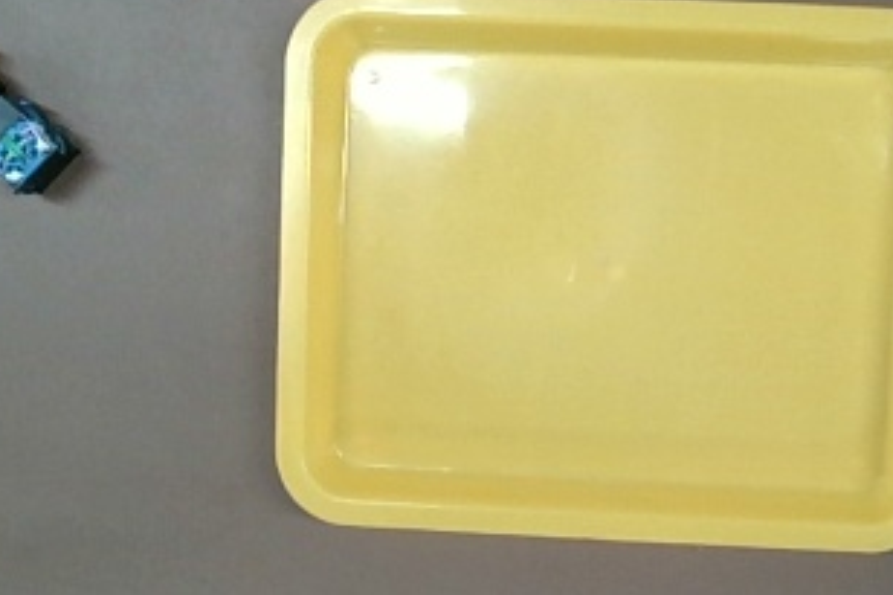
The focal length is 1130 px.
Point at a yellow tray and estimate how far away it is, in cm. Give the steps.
Pixel: (621, 253)
Edges: (608, 538), (634, 2)
Size in pixels = sqrt((634 - 608)^2 + (538 - 2)^2) = 537 px
Real size ≈ 26.4 cm
Distance = focal length * real size / size in pixels = 1130 * 26.4 / 537 = 55.6 cm
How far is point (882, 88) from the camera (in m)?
0.564
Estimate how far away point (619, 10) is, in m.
0.543
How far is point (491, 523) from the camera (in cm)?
56.6
